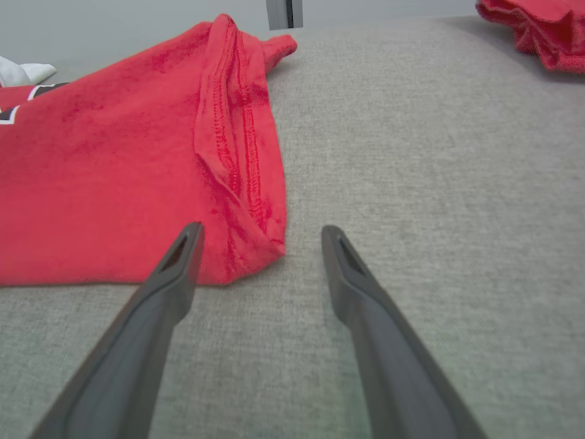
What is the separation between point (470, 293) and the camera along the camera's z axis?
0.337ft

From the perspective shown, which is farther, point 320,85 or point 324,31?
point 324,31

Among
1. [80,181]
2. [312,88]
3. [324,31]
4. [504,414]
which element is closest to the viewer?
[504,414]

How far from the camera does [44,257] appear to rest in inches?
4.68

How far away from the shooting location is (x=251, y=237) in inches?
4.21

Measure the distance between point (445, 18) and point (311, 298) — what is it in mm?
301

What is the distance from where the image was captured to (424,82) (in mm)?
186

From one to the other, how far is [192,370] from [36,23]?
84.9 cm

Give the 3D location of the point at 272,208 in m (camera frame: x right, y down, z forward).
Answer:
(-0.008, -0.005, 0.124)

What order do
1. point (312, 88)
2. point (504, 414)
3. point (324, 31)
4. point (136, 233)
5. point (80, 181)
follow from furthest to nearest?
point (324, 31) > point (312, 88) > point (80, 181) > point (136, 233) > point (504, 414)

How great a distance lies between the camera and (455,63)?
0.20 meters

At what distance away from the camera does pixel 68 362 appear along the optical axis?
9.7cm

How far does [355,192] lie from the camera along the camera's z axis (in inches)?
5.17

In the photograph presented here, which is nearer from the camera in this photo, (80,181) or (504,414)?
(504,414)

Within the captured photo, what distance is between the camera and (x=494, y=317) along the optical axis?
0.321ft

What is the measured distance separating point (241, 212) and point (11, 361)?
0.10 metres

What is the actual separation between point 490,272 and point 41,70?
1.271 feet

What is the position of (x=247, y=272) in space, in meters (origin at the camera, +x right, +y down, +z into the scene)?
(-0.017, 0.019, 0.107)

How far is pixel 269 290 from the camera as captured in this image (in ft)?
0.35

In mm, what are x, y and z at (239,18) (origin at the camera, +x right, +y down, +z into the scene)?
(-100, -384, 549)

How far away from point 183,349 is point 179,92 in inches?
5.50

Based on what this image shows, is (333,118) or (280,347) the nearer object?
(280,347)

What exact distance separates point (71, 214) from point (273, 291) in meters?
0.11
